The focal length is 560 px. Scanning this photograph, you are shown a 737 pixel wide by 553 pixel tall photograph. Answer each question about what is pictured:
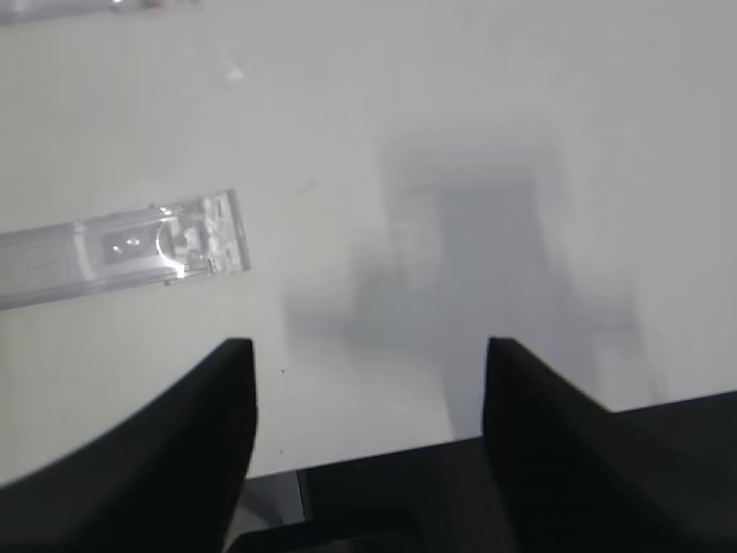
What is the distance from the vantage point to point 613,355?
0.886 ft

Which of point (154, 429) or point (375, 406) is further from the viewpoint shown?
point (375, 406)

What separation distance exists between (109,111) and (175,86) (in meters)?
0.031

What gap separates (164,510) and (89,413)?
0.704 feet

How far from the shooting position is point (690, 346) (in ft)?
0.893

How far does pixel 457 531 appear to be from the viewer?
284 mm

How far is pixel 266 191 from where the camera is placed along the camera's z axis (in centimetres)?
26.0

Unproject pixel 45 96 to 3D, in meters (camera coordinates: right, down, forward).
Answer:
(-0.146, -0.073, 0.253)

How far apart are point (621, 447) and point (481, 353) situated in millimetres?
192

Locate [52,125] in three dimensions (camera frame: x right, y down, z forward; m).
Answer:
(-0.143, -0.060, 0.254)

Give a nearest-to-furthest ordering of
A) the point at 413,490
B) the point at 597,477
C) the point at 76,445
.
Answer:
1. the point at 597,477
2. the point at 76,445
3. the point at 413,490

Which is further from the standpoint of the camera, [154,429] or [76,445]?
[76,445]

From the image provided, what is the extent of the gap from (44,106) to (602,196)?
0.260 meters

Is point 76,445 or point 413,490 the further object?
point 413,490

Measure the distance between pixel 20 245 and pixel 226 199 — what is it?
0.305 feet

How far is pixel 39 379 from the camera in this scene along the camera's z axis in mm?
254

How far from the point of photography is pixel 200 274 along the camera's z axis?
0.260m

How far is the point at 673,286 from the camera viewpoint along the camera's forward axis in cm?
27.1

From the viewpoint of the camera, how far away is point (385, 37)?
261 mm

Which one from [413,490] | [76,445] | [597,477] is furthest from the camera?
[413,490]

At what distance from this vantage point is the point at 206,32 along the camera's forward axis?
0.256 m

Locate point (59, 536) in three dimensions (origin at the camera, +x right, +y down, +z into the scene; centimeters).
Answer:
(-2.9, 2.6, 5.2)

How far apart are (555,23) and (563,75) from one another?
0.079ft
